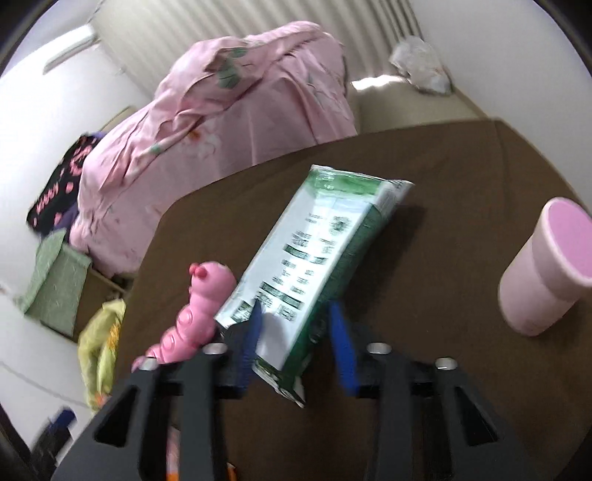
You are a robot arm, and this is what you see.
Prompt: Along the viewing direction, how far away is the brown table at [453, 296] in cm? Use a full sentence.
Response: The depth of the brown table at [453, 296] is 11.5 centimeters.

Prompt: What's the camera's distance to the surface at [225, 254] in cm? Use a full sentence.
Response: The distance between the lens and the surface at [225, 254] is 20.9 centimeters.

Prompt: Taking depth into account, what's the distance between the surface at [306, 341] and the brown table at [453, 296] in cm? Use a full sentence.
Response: In the real scene, the surface at [306, 341] and the brown table at [453, 296] are separated by 9.4 centimeters, point to point.

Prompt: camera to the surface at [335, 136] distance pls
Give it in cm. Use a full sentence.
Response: The distance from the camera to the surface at [335, 136] comes out to 36.9 centimeters.

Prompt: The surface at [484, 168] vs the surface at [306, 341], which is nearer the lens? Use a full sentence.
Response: Of the surface at [484, 168] and the surface at [306, 341], the shallower in depth is the surface at [306, 341].

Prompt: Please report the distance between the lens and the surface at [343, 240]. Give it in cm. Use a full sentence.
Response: From the look of it, the surface at [343, 240] is 12.6 centimeters from the camera.

